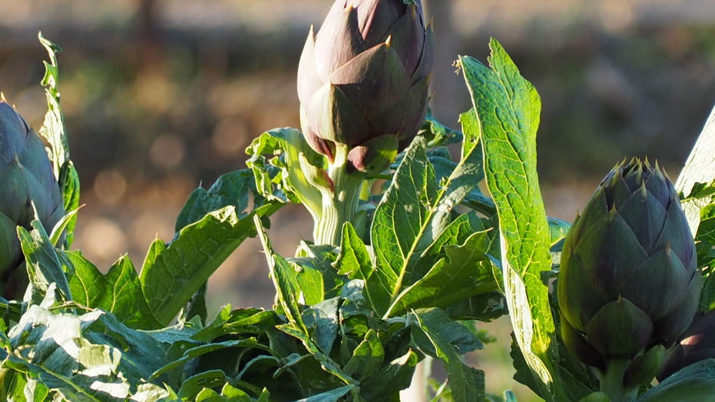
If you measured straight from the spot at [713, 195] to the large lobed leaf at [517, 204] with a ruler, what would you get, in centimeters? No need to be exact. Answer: 13 cm.
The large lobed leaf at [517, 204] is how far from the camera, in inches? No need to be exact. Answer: 30 in.
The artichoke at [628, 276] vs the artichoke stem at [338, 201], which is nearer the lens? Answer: The artichoke.
